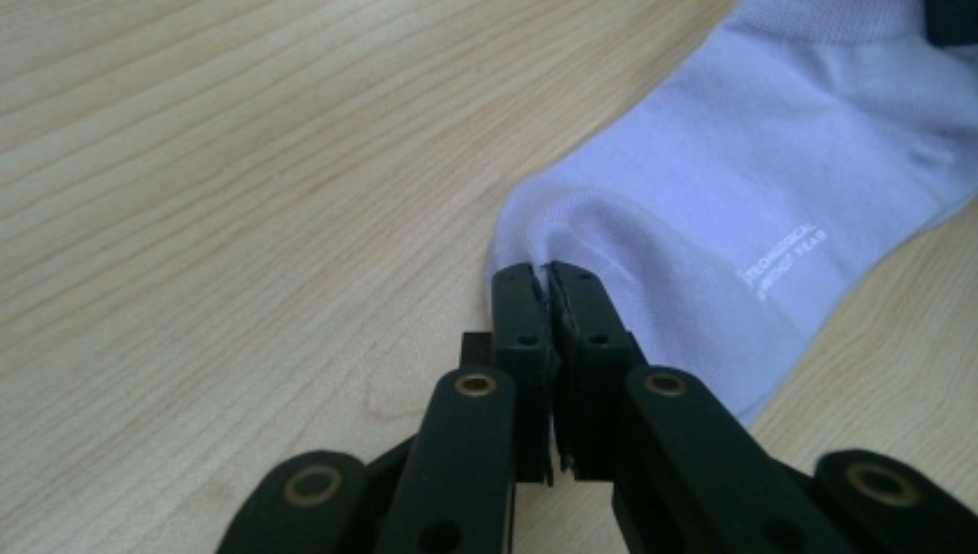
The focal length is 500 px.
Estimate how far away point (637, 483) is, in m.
0.069
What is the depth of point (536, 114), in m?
0.156
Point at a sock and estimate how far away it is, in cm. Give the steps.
Location: (732, 204)
Endpoints: (658, 91), (852, 282)
Size in the image = sqrt((852 - 658)^2 + (282 - 91)^2) = 272 px
True size: about 8.1 cm
Depth = focal length * true size / size in the image = 500 * 8.1 / 272 = 14.9 cm
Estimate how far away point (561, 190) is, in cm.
13.0
